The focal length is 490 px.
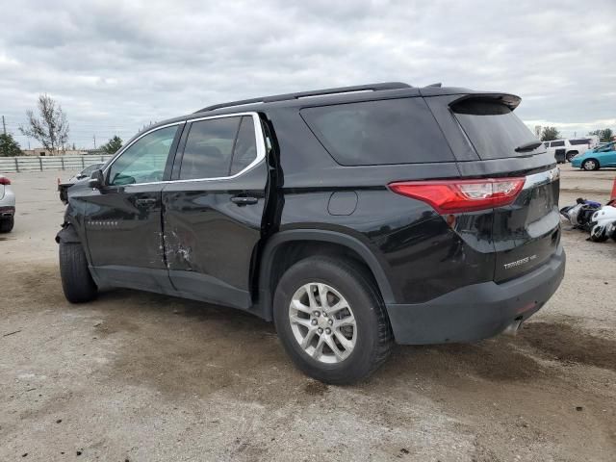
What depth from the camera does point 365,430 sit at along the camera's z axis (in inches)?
105

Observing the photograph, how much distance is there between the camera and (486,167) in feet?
8.64

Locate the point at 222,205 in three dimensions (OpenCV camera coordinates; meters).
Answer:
(-0.61, -0.18, 3.51)

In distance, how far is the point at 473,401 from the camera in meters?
2.95

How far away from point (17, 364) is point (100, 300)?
1.58 m

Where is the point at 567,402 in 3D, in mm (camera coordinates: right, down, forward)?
(1532, 1015, 2895)

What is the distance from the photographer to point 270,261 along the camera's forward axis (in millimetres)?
3338

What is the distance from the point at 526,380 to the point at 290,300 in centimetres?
162

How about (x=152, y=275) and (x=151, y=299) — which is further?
(x=151, y=299)

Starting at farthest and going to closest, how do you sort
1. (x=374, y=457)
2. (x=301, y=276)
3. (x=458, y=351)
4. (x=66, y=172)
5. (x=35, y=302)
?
1. (x=66, y=172)
2. (x=35, y=302)
3. (x=458, y=351)
4. (x=301, y=276)
5. (x=374, y=457)

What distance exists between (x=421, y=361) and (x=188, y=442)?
1.73 m

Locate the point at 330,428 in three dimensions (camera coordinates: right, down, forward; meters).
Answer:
(0.12, 1.09, 2.69)

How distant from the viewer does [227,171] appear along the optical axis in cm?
359

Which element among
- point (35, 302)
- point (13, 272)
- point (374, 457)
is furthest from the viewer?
point (13, 272)

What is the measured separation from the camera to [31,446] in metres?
2.58

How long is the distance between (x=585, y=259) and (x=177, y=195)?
17.7 feet

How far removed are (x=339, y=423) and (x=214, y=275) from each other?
1477mm

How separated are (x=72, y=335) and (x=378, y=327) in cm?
275

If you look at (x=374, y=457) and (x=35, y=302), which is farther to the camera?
(x=35, y=302)

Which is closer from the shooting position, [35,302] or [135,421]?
[135,421]

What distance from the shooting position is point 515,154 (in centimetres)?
290

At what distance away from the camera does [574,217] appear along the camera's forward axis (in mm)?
8328

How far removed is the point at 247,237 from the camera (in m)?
3.36
